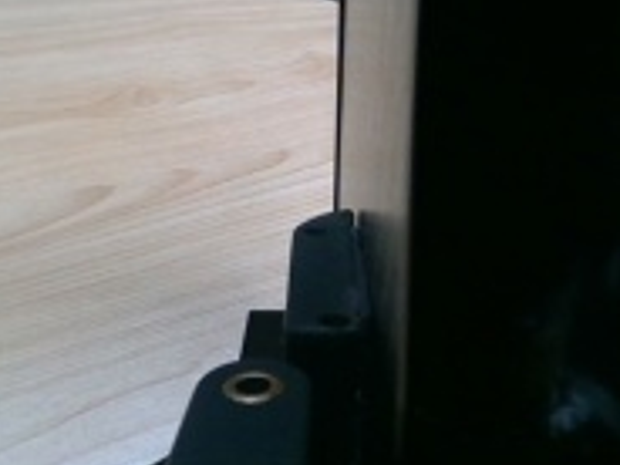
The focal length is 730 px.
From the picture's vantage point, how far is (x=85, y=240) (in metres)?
0.278

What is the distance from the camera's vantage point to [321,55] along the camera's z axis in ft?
1.357

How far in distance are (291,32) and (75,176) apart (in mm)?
177

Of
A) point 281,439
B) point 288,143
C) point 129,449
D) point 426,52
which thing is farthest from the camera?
point 288,143

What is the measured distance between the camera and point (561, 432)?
0.051m

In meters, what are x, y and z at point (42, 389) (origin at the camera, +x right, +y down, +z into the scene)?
(-0.084, 0.049, 0.229)

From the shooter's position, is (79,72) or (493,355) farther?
(79,72)

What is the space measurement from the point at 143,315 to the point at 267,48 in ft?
0.664

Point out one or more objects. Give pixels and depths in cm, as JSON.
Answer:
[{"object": "dark tray", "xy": [530, 247], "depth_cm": 4.7}]

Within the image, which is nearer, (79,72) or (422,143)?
(422,143)

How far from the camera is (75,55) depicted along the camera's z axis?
36.5cm

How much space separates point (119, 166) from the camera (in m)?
0.312

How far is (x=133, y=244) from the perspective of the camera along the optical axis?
282 mm

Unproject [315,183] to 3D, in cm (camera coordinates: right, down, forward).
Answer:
(0.2, -2.2, 32.9)

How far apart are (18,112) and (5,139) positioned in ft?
0.067

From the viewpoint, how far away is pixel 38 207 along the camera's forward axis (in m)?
0.285

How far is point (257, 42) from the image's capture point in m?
0.410

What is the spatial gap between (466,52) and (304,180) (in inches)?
11.31
